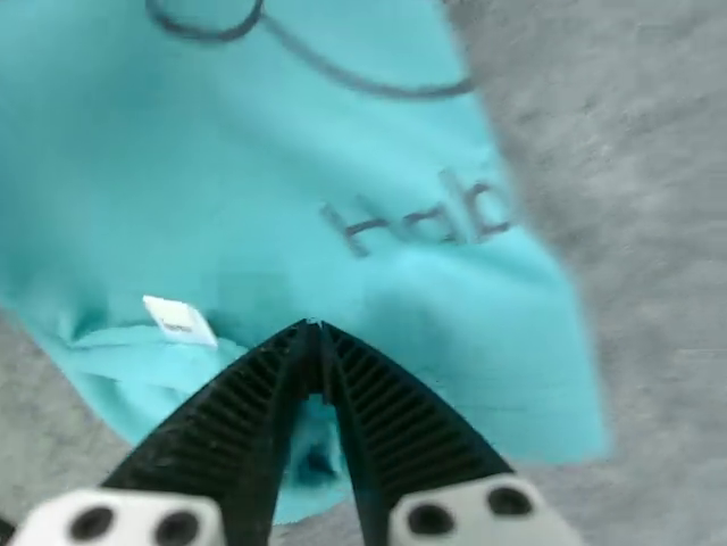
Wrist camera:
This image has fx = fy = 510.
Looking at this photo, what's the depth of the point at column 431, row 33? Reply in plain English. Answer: The image puts the point at column 431, row 33 at a depth of 0.132m.
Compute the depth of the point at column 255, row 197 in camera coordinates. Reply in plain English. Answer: The distance from the camera to the point at column 255, row 197 is 0.144m.
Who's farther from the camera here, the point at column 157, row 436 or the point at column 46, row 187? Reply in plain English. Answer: Measured from the camera, the farther of the point at column 157, row 436 and the point at column 46, row 187 is the point at column 46, row 187.
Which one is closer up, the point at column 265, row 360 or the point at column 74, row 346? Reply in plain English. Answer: Of the point at column 265, row 360 and the point at column 74, row 346, nearest the camera position is the point at column 265, row 360.
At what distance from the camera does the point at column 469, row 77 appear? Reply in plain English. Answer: The z-distance from the camera to the point at column 469, row 77 is 0.137m.
